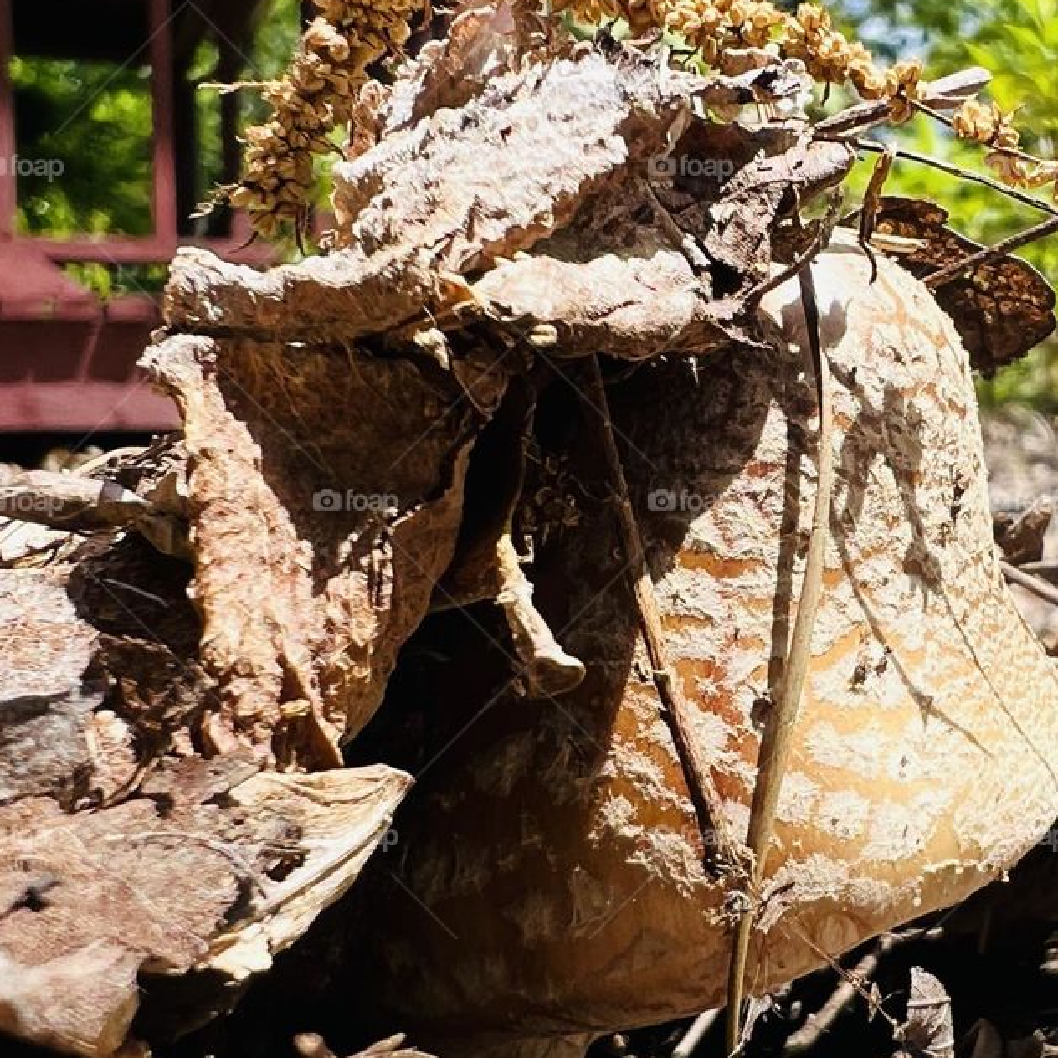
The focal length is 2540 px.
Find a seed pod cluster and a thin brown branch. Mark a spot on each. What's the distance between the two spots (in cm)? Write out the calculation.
Seed pod cluster: pixel (538, 14), depth ≈ 25.0 cm
Thin brown branch: pixel (789, 685), depth ≈ 24.4 cm
Difference across the image ≈ 7.0 cm
Depth difference = 25.0 − 24.4 = 0.6 cm
Distance = √(difference across the image² + depth difference²) = √(7.0² + 0.6²) = 7.0 cm
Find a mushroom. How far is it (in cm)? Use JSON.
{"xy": [605, 760], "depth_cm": 23.9}
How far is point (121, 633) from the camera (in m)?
0.223
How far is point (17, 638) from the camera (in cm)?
22.1
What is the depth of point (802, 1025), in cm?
28.8
